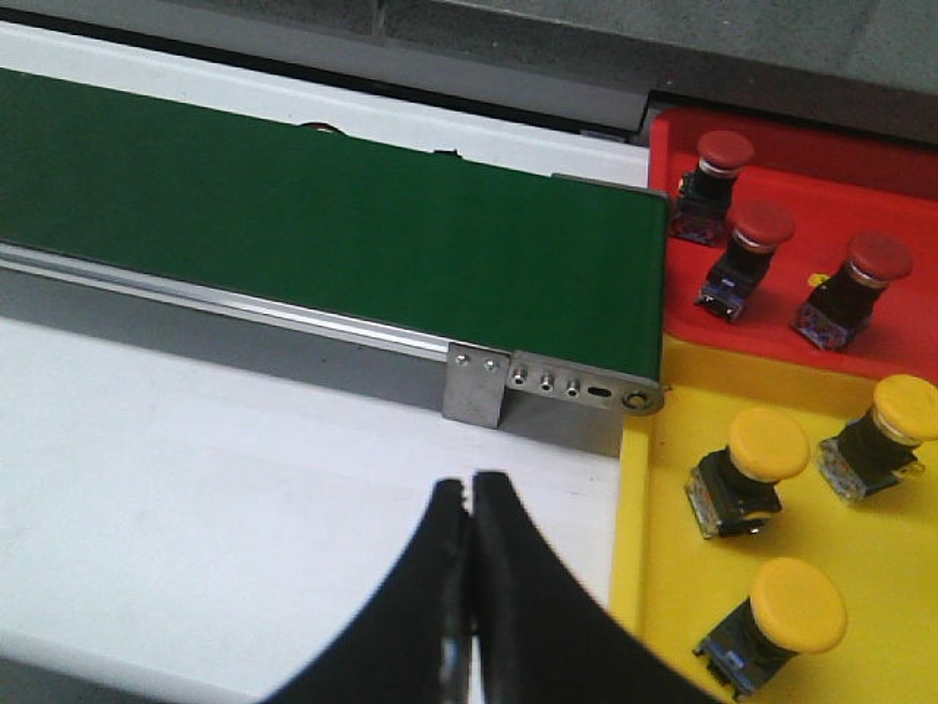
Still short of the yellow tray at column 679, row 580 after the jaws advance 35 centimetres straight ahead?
no
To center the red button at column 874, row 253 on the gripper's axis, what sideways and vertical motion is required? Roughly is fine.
You'd move 23 centimetres right and 3 centimetres down.
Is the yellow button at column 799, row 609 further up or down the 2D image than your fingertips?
In the 2D image, the yellow button at column 799, row 609 appears further down.
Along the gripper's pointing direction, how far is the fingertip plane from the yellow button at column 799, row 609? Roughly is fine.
Around 14 centimetres to go.
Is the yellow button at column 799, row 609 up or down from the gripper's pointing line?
The gripper should go down.
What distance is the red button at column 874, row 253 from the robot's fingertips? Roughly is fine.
It measures 40 centimetres.
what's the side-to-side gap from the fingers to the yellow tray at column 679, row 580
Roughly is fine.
That's 10 centimetres right.
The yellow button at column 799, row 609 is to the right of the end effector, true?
yes
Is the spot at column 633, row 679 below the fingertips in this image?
Yes.
